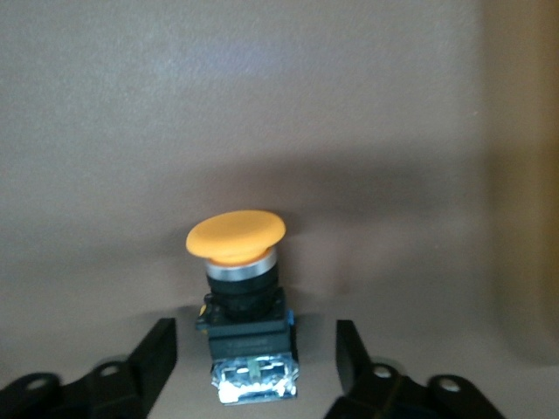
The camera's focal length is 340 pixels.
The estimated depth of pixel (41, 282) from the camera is 162 mm.
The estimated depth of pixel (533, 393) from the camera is 177 mm.
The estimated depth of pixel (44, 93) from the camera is 141 mm.
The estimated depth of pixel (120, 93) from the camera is 141 mm.
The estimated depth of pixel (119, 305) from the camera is 166 mm.
